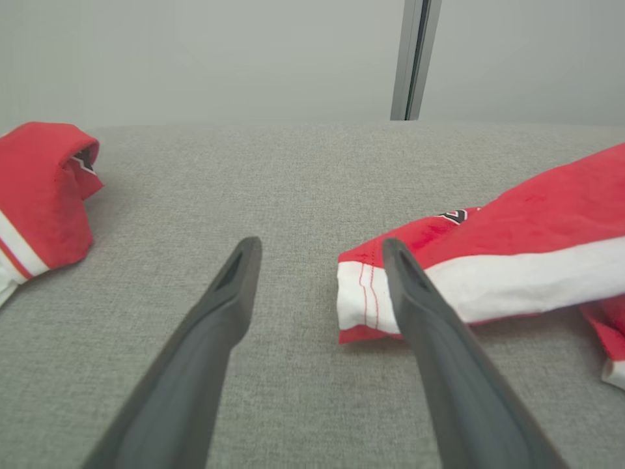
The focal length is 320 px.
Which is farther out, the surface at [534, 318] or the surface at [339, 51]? The surface at [339, 51].
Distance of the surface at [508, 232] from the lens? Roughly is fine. 15 centimeters.
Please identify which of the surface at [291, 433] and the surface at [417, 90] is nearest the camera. The surface at [291, 433].
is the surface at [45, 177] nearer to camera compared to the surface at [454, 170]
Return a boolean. True
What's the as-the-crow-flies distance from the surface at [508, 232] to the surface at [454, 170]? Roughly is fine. 13 centimeters.
